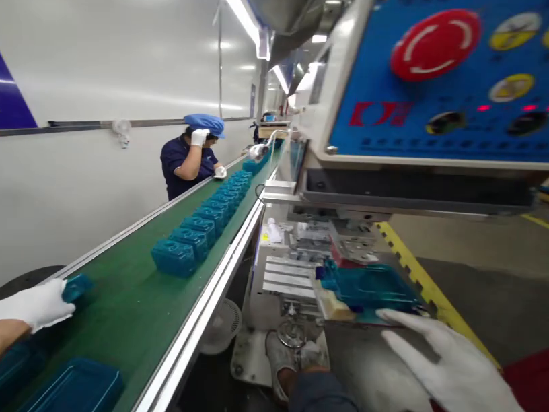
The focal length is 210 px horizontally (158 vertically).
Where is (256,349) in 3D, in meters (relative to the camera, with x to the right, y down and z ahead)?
(-0.085, 0.844, 0.947)

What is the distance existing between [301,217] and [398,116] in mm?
376

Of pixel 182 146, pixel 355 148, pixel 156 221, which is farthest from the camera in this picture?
pixel 182 146

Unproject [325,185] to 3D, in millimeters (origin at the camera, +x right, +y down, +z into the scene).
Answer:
(58, -33, 268)

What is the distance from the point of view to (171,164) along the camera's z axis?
3.650 feet

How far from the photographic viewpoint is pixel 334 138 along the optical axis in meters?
0.190

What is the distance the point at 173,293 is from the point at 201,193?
0.764 metres

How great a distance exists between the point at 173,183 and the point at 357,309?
4.224 feet

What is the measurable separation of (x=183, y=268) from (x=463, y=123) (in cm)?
55.6

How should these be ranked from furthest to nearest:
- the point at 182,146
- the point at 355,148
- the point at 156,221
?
1. the point at 182,146
2. the point at 156,221
3. the point at 355,148

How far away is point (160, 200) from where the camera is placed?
197.1 cm

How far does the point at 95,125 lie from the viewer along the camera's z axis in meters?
1.278

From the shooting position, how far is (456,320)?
1548 mm

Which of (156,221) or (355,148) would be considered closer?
(355,148)

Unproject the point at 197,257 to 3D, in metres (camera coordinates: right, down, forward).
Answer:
(-0.206, 0.185, 0.534)

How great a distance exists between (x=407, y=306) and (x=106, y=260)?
0.724m

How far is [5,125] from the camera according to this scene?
2.666ft

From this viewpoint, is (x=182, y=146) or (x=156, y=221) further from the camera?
(x=182, y=146)

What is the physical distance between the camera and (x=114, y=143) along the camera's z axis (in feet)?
4.399

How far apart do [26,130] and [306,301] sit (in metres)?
1.700

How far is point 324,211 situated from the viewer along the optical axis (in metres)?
0.462

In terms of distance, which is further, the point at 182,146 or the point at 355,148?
the point at 182,146

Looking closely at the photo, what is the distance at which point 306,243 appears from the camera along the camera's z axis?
2.023 ft
